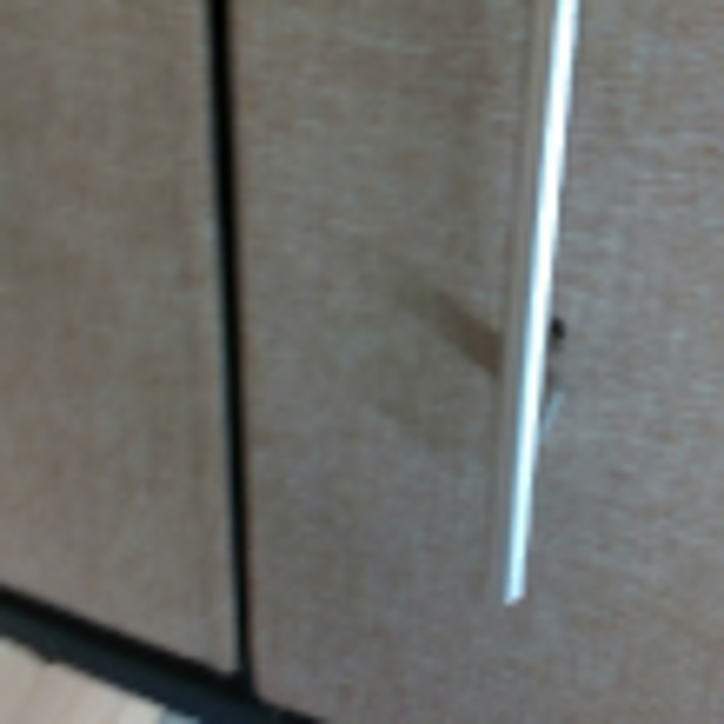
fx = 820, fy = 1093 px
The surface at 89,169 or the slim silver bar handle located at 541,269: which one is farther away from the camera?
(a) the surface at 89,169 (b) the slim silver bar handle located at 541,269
a
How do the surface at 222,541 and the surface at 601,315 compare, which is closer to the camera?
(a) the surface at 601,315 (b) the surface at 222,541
a
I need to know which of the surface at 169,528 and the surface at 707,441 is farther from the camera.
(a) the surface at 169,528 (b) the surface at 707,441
a
